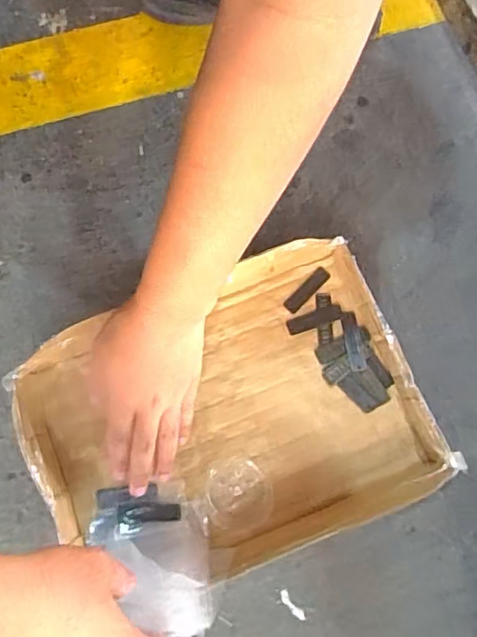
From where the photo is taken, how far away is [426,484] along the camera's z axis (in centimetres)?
51.7

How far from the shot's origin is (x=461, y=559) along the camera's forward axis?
0.56m

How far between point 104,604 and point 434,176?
53.1 cm

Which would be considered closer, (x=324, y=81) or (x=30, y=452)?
(x=324, y=81)

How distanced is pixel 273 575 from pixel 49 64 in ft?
1.99

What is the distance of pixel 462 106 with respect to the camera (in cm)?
65.2

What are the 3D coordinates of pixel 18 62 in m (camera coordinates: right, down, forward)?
(-0.271, -0.314, 0.604)

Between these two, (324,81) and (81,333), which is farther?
(81,333)

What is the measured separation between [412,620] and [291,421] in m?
0.20

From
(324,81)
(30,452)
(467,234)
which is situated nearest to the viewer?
(324,81)

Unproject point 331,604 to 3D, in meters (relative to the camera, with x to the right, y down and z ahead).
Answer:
(0.083, 0.260, 0.546)

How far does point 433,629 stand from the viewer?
0.55 metres

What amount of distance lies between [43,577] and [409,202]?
19.84 inches

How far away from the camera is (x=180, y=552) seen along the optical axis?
1.705 ft

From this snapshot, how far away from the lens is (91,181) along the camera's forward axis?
585 mm

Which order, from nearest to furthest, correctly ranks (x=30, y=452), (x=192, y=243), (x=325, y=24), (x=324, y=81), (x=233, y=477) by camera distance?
(x=325, y=24), (x=324, y=81), (x=192, y=243), (x=30, y=452), (x=233, y=477)

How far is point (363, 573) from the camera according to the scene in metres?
0.55

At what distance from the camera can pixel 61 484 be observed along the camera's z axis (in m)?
0.54

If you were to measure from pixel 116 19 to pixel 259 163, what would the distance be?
0.43 metres

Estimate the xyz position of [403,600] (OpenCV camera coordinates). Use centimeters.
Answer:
(14.9, 25.5, 55.0)

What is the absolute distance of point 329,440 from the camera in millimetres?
568

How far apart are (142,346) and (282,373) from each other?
0.18 m

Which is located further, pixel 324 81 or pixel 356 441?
pixel 356 441
